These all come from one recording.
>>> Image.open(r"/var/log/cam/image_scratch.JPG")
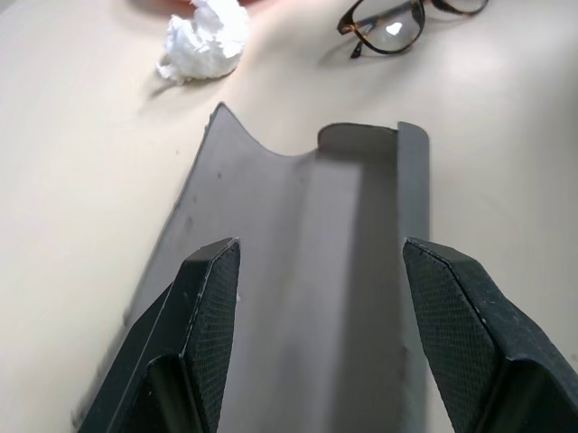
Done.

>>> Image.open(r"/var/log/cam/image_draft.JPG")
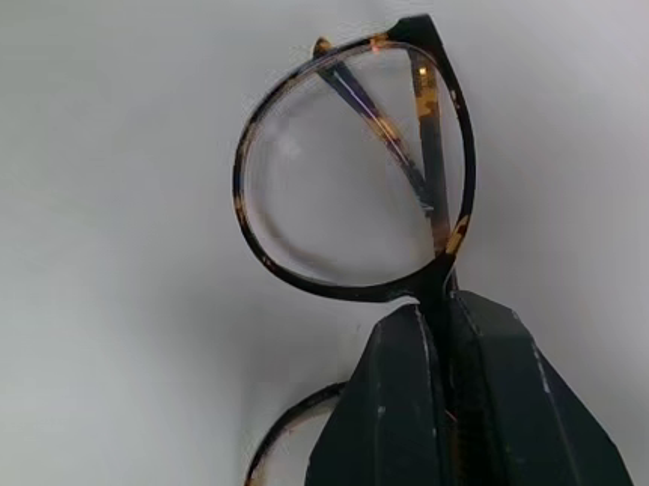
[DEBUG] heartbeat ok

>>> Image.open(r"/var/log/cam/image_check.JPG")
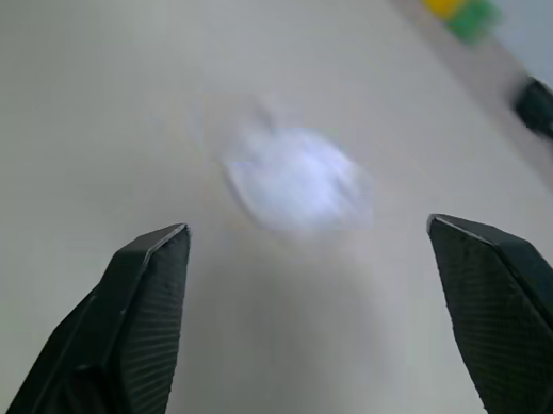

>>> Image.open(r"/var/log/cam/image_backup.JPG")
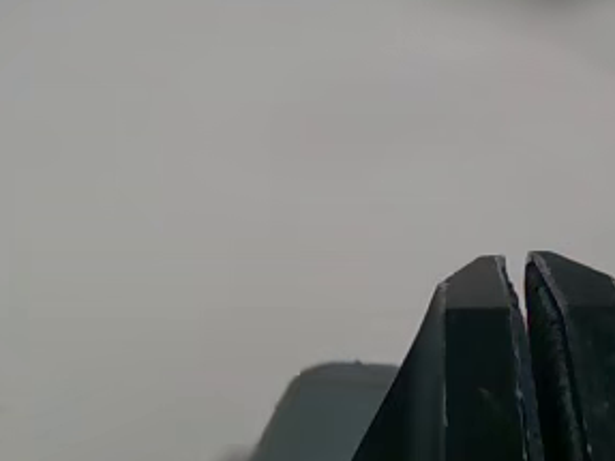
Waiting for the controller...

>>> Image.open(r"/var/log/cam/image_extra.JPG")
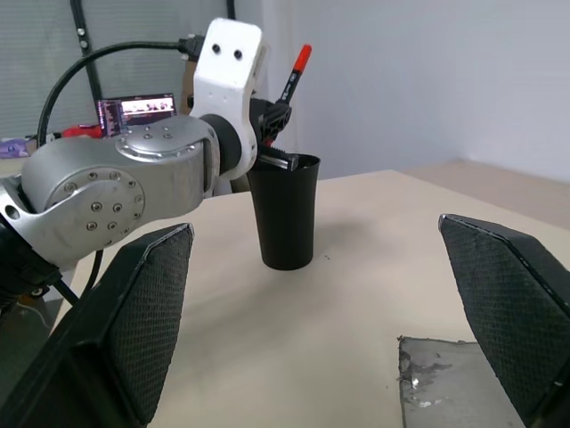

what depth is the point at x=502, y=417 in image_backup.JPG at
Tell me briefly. Roughly 6.5 centimetres from the viewpoint.
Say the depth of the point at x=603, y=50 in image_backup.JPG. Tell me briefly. Maybe 30.1 centimetres.
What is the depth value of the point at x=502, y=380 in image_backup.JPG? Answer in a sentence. The point at x=502, y=380 in image_backup.JPG sits about 6.8 centimetres away.
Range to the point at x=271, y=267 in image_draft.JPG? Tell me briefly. Roughly 12.0 centimetres from the viewpoint.
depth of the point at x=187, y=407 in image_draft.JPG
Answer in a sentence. Its depth is about 11.5 centimetres.
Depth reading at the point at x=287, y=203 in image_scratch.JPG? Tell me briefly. About 19.0 centimetres.
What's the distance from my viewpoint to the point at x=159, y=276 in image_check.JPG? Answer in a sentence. I'd say 7.6 centimetres.
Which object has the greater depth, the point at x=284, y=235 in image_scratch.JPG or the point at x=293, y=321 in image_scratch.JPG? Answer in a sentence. The more distant is the point at x=284, y=235 in image_scratch.JPG.
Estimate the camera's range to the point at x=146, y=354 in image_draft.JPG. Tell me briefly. Around 11.7 centimetres.
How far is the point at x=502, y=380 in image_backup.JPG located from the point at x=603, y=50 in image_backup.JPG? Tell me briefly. Around 26.3 centimetres.
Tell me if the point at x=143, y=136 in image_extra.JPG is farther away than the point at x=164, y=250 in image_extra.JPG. Yes.
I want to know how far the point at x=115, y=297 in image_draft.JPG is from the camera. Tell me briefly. Around 12.0 centimetres.
